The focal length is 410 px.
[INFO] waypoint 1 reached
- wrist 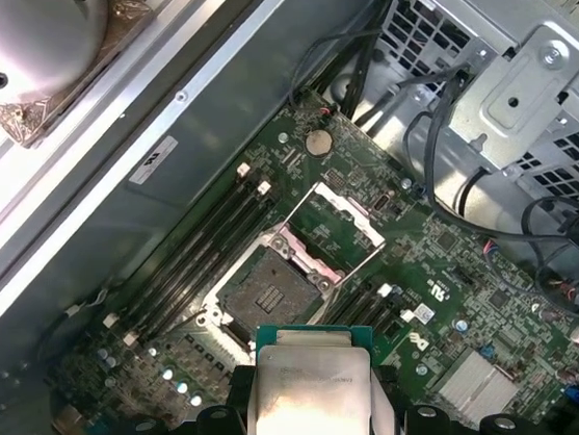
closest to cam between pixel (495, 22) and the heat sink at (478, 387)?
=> pixel (495, 22)
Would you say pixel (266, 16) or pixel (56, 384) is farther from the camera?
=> pixel (56, 384)
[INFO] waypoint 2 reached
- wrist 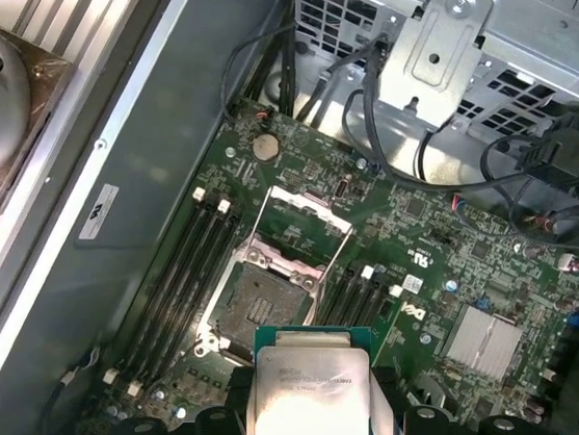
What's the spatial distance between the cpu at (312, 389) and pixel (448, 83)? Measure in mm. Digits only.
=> 185
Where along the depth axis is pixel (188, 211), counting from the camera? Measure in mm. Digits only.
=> 318
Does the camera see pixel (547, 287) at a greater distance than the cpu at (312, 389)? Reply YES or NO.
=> YES
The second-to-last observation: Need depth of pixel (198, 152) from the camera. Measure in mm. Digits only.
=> 254
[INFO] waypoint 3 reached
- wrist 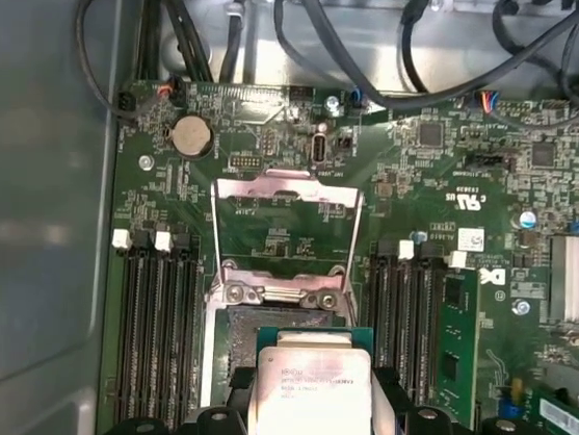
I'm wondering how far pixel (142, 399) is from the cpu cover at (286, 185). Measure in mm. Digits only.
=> 130
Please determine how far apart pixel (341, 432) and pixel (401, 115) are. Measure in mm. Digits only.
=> 151
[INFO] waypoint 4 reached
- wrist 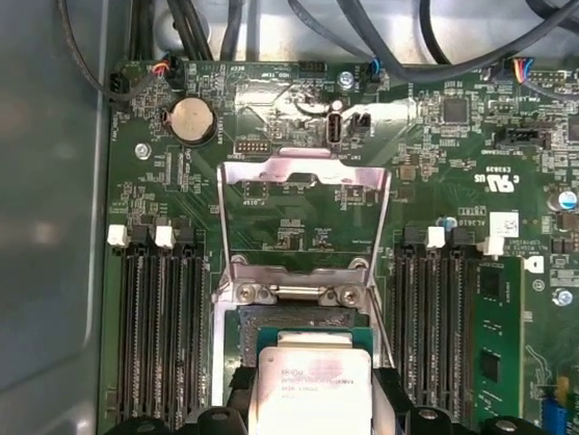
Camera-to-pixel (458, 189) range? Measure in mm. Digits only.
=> 190
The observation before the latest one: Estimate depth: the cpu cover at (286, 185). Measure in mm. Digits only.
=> 208
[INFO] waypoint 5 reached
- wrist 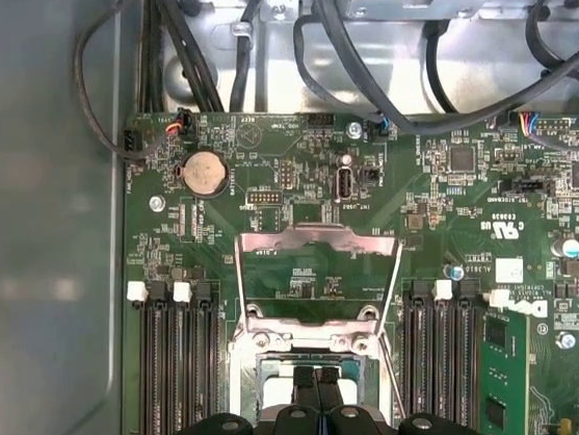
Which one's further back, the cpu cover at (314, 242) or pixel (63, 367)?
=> cpu cover at (314, 242)
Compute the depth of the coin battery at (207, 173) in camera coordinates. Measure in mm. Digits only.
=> 193
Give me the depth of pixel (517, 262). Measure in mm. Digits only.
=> 194
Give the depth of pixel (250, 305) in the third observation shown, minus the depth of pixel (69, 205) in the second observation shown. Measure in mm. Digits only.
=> 33
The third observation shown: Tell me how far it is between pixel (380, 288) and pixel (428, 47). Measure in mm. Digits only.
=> 136
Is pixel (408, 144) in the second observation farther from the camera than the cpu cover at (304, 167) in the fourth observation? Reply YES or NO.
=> YES
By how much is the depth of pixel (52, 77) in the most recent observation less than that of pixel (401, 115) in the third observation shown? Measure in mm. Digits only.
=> 68
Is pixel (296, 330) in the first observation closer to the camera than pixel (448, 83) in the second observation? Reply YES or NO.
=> YES
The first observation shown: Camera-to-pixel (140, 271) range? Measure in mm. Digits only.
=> 316
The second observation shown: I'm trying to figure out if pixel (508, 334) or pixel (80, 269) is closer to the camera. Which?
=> pixel (80, 269)
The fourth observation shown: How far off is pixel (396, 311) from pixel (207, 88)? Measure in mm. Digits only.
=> 136
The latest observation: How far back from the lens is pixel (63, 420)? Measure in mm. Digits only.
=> 153
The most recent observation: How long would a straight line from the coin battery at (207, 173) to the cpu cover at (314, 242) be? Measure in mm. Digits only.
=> 59
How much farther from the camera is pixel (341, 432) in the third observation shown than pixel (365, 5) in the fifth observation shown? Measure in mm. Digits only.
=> 32
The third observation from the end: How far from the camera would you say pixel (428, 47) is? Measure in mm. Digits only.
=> 230
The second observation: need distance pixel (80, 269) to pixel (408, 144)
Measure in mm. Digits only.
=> 252
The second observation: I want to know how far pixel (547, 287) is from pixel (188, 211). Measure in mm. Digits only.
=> 278
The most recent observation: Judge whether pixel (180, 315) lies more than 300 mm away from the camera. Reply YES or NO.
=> NO
